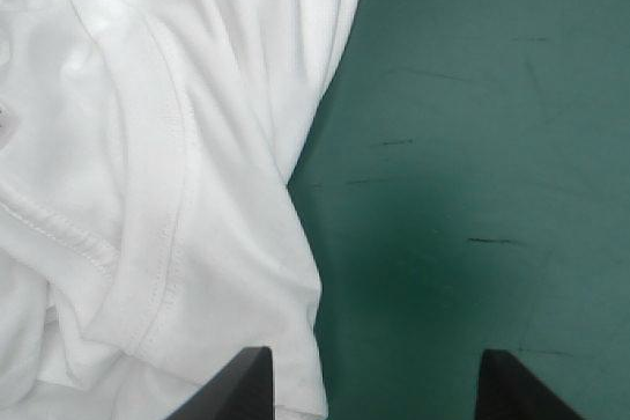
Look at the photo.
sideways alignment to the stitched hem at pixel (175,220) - Left by 7.2 centimetres
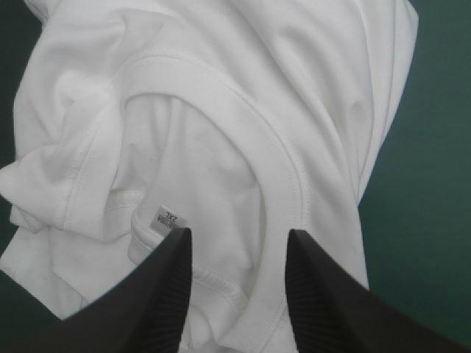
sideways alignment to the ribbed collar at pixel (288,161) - Right by 2.4 centimetres
